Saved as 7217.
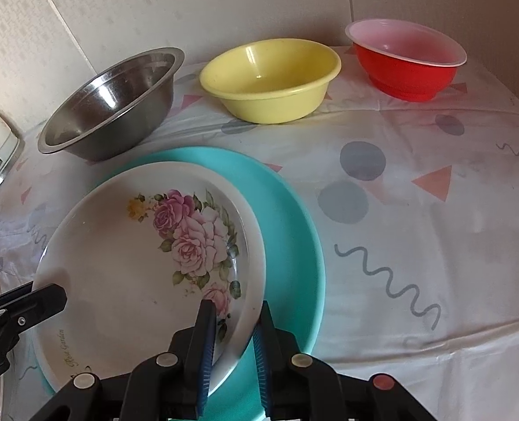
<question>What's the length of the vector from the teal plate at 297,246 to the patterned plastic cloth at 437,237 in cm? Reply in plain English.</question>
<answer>From the teal plate at 297,246 to the patterned plastic cloth at 437,237 it is 8.5 centimetres.</answer>
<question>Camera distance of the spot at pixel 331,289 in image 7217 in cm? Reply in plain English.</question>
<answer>From where the picture was taken, the spot at pixel 331,289 in image 7217 is about 12.9 centimetres away.</answer>
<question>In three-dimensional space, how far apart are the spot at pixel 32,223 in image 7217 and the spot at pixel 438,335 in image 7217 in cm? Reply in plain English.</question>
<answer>As the crow flies, the spot at pixel 32,223 in image 7217 to the spot at pixel 438,335 in image 7217 is 34.8 centimetres.</answer>
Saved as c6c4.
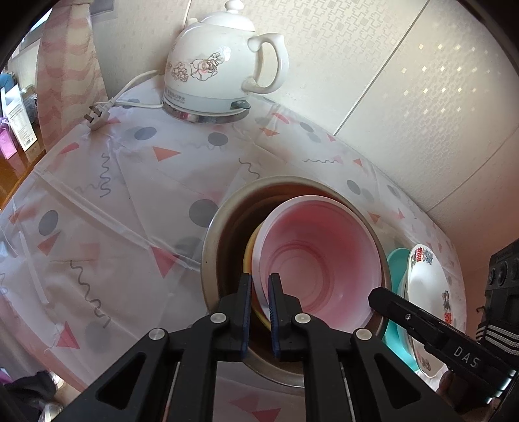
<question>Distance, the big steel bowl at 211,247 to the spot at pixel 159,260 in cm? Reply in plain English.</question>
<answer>The real-world distance between the big steel bowl at 211,247 and the spot at pixel 159,260 is approximately 6.4 centimetres.</answer>
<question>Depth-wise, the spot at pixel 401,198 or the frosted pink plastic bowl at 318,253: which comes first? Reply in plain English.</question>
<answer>Out of the spot at pixel 401,198 and the frosted pink plastic bowl at 318,253, closest to the camera is the frosted pink plastic bowl at 318,253.</answer>
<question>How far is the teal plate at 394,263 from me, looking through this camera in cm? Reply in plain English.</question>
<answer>The range from the camera to the teal plate at 394,263 is 24.4 centimetres.</answer>
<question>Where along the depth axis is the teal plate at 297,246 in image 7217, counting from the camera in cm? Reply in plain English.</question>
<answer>As far as I can tell, the teal plate at 297,246 in image 7217 is 13.7 centimetres from the camera.</answer>
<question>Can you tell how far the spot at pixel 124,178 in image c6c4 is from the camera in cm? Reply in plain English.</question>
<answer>Seen from the camera, the spot at pixel 124,178 in image c6c4 lies at a depth of 17.5 centimetres.</answer>
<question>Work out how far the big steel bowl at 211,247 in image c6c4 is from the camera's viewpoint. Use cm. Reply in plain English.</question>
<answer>The big steel bowl at 211,247 in image c6c4 sits 12.2 centimetres from the camera.</answer>
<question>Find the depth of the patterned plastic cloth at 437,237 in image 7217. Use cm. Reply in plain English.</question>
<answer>The patterned plastic cloth at 437,237 in image 7217 lies at roughly 13.2 centimetres from the camera.</answer>
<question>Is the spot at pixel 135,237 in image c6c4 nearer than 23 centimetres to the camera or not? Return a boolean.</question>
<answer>true</answer>
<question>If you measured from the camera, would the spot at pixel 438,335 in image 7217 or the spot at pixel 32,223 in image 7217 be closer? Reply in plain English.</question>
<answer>Of the two, the spot at pixel 438,335 in image 7217 and the spot at pixel 32,223 in image 7217, the one nearest the camera is the spot at pixel 438,335 in image 7217.</answer>
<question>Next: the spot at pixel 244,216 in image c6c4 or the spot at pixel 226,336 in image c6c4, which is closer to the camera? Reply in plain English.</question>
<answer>Of the spot at pixel 226,336 in image c6c4 and the spot at pixel 244,216 in image c6c4, the one nearer the lens is the spot at pixel 226,336 in image c6c4.</answer>
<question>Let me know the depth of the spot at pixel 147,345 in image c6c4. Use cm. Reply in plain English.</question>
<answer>From the lens, the spot at pixel 147,345 in image c6c4 is about 5.7 centimetres away.</answer>
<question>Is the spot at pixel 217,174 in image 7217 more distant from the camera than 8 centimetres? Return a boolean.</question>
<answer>true</answer>
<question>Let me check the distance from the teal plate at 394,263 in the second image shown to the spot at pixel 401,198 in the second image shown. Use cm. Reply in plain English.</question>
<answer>distance from the teal plate at 394,263 in the second image shown to the spot at pixel 401,198 in the second image shown is roughly 20.8 centimetres</answer>
